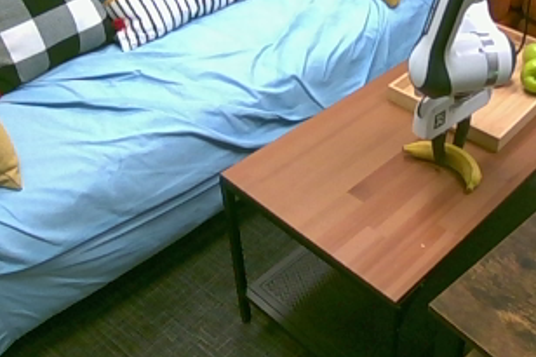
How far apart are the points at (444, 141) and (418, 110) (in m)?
0.120
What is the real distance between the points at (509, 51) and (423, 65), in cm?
14.6
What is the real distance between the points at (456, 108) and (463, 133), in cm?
9.0
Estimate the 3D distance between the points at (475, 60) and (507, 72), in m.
0.066
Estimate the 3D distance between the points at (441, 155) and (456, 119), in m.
0.081
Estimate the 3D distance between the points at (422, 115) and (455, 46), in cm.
21.0
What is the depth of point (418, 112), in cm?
123.9
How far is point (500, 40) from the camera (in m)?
1.138
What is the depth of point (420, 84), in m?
1.131
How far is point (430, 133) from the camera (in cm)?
126.1
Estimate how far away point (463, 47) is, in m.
1.117
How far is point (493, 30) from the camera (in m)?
1.153
